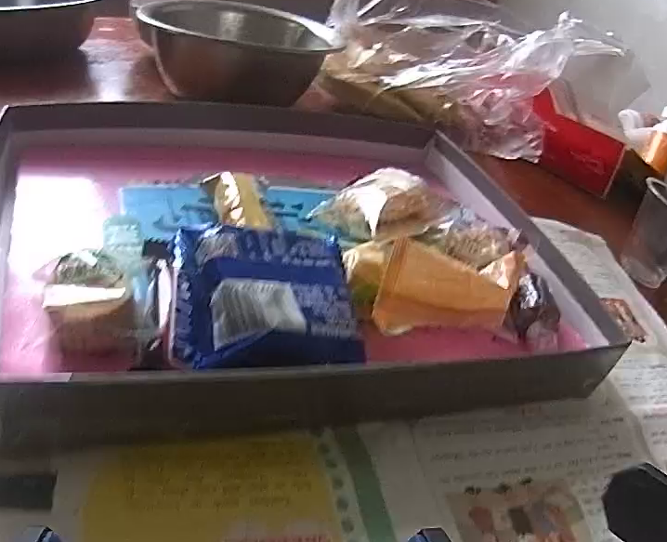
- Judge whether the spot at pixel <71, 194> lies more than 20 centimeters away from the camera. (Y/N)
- Y
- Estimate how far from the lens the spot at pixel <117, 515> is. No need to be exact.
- 16 centimeters
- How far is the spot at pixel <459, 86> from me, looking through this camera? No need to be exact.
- 45 centimeters
